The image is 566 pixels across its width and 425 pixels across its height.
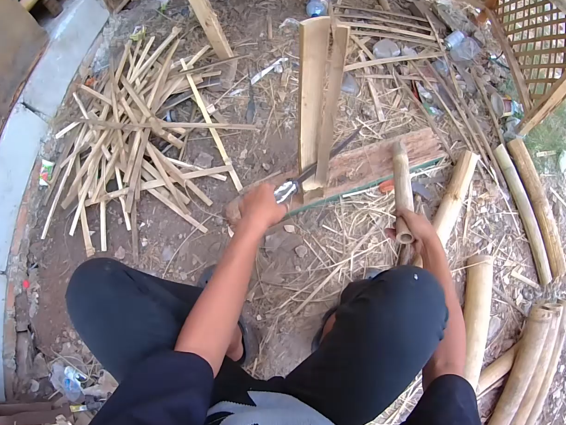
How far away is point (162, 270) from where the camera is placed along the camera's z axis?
0.769 meters

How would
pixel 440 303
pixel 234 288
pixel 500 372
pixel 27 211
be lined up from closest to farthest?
pixel 440 303 → pixel 234 288 → pixel 500 372 → pixel 27 211

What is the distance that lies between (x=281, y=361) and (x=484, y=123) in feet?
3.661

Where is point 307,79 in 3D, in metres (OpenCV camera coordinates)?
(0.040, -0.203, 0.403)

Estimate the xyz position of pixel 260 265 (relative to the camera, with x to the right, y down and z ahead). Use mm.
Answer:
(-62, 145, 776)

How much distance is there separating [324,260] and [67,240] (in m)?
0.832

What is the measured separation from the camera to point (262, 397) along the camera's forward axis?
1.290 ft

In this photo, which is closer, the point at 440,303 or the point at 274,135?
the point at 440,303

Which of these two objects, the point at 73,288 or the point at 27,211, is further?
the point at 27,211

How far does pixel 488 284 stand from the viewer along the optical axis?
0.660 metres

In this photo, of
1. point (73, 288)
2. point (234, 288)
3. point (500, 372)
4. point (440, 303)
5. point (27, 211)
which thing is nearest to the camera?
point (440, 303)

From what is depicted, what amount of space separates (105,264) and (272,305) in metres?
0.509

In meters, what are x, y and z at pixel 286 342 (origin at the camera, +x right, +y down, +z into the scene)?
(0.014, 0.349, 0.716)

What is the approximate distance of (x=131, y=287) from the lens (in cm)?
33.3

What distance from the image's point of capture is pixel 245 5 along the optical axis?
103.3 centimetres

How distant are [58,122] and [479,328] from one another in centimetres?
164.3

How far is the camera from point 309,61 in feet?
1.211

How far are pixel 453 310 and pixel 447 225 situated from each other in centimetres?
40.8

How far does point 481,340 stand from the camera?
2.005ft

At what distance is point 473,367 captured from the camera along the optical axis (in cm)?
58.2

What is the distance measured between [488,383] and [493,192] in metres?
0.627

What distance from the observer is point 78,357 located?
0.690 metres

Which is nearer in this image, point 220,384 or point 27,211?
point 220,384
